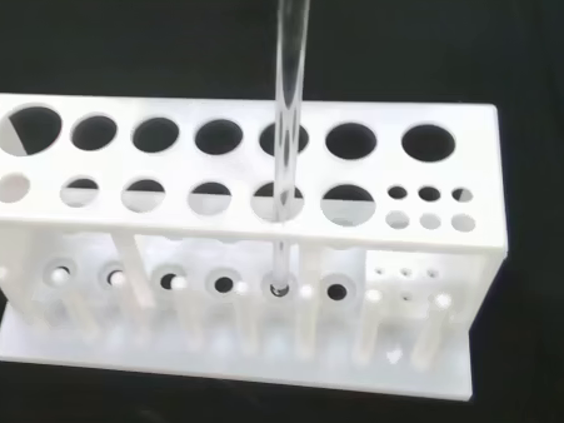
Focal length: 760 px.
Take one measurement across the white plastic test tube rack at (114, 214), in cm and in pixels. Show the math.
Actual span ≈ 13.1 cm
Opposite edges: (226, 377), (233, 100)
Span in pixels = √((233 - 226)² + (377 - 100)²) = 277 px
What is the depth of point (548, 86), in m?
0.44
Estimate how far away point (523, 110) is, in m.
0.43
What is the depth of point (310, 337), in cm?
34.9
